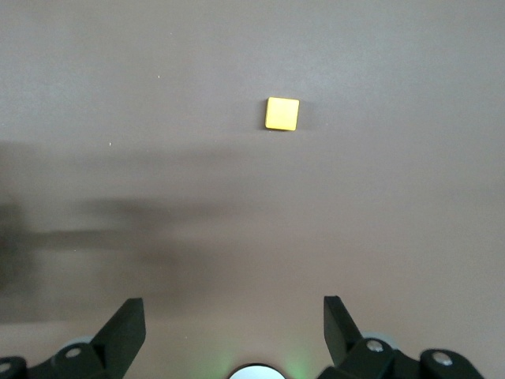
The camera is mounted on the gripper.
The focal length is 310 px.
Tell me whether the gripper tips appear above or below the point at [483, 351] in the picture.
above
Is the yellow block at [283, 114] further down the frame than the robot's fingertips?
no
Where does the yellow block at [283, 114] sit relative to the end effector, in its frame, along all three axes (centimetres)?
right by 6.4cm / up by 14.6cm / forward by 37.6cm
